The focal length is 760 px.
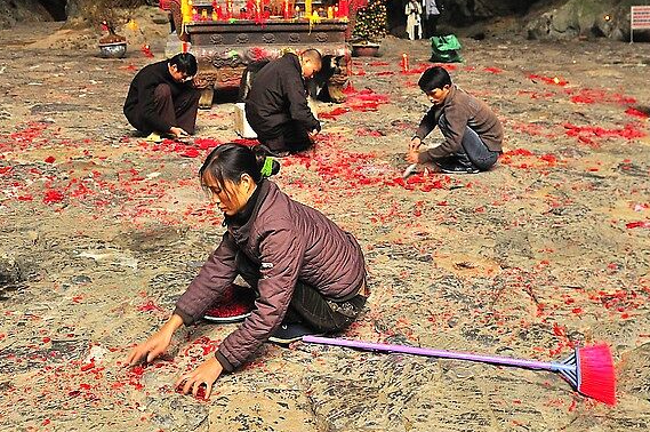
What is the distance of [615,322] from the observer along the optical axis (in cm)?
448

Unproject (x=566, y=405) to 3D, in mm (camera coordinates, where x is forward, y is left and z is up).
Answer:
(3689, -1169, -915)

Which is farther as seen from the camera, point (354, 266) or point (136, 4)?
point (136, 4)

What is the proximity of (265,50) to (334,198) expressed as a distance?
15.8 feet

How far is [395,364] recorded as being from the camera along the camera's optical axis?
4.09 metres

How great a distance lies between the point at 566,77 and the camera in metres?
13.8

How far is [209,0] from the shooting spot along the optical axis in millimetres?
11550

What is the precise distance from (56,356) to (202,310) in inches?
34.7

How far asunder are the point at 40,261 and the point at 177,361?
1896 millimetres

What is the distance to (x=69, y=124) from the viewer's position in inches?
389

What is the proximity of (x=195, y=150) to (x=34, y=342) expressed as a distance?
435cm

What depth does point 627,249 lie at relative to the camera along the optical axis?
18.2ft

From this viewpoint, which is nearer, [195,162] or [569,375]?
[569,375]

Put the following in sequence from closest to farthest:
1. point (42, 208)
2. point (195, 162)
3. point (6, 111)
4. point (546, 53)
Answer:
point (42, 208), point (195, 162), point (6, 111), point (546, 53)

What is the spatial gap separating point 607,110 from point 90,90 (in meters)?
7.99

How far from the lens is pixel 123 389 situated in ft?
12.8

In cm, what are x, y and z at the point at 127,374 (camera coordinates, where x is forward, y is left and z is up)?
(402, 101, -81)

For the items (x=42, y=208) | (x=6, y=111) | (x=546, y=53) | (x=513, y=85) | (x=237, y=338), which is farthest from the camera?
(x=546, y=53)

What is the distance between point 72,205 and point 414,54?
40.8 feet

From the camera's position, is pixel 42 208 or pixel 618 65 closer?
pixel 42 208

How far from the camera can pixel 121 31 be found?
62.1 feet

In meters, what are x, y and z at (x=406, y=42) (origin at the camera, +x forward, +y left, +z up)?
(20.32, -2.20, 4.70)

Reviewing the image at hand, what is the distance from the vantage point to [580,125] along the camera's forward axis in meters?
9.66
